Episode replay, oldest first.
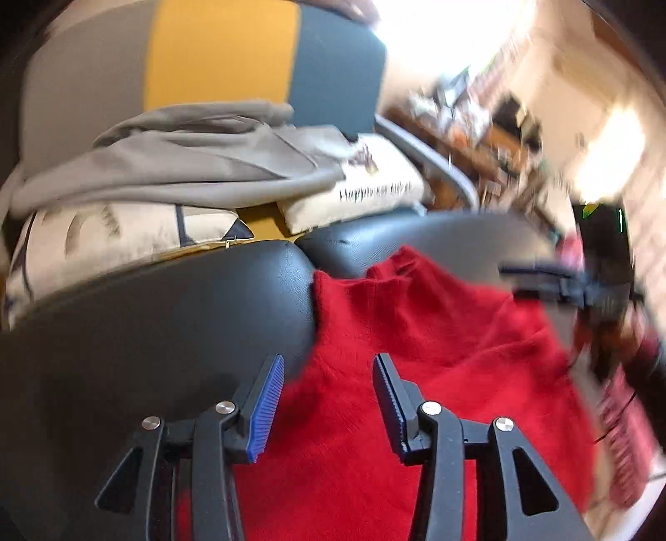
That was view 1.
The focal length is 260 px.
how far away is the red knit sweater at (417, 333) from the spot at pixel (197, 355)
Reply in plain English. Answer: I get 168mm.
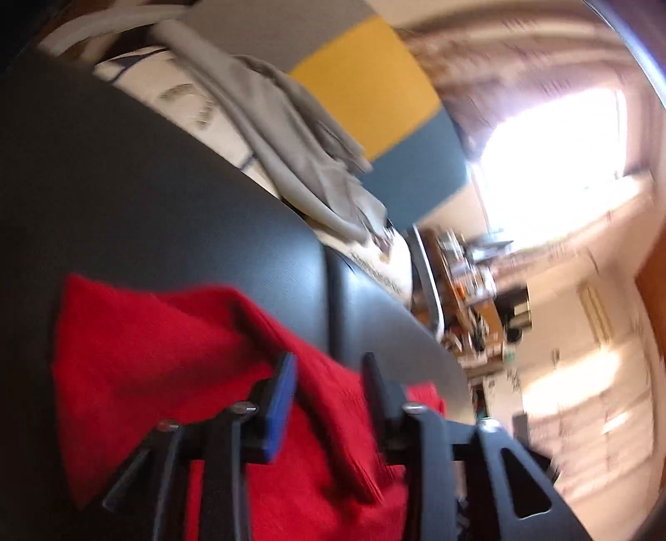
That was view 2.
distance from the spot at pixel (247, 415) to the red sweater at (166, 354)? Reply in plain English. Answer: About 68mm, straight-line.
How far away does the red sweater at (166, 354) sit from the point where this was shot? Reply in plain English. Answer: It's about 114mm away.
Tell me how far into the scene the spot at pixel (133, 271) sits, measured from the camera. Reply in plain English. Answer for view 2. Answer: Somewhere near 120mm.
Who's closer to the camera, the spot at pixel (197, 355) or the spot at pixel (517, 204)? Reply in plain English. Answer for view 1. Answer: The spot at pixel (197, 355), by the look of it.
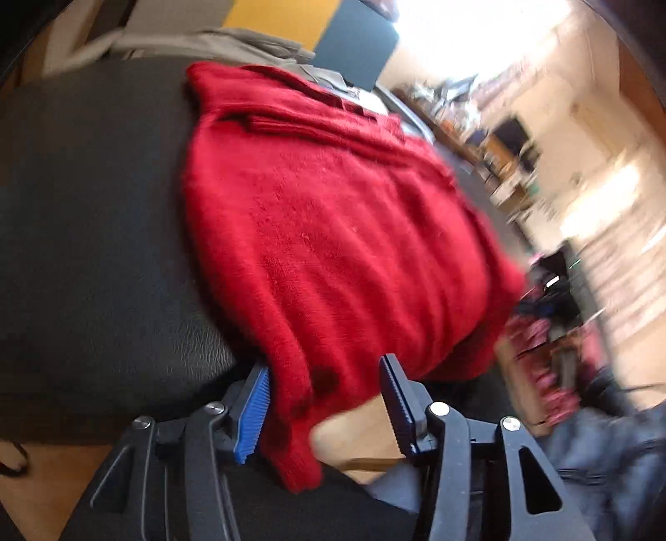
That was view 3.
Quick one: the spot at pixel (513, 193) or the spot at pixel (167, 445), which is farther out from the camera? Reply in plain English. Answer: the spot at pixel (513, 193)
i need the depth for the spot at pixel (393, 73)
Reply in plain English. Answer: 1125mm or so.
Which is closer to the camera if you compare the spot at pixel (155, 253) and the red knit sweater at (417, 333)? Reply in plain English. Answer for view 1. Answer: The closer one is the red knit sweater at (417, 333).
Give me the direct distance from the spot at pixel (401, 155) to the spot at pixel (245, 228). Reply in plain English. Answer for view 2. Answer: It comes to 757mm.
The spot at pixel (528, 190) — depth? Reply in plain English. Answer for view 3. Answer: 2218mm from the camera.
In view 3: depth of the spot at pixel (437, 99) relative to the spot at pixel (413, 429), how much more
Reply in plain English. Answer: Estimated 1104mm.
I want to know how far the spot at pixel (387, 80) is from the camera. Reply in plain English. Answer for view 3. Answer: It's about 1175mm away.
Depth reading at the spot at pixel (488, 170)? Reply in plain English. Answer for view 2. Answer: 1086mm or so.
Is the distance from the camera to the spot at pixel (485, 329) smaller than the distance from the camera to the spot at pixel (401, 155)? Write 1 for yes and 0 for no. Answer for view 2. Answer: 0
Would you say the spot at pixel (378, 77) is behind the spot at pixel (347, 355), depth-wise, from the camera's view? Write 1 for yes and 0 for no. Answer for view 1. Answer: 1
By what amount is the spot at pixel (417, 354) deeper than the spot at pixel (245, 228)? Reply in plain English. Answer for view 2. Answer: Close to 244mm.
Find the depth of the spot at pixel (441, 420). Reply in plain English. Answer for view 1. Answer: About 69mm.
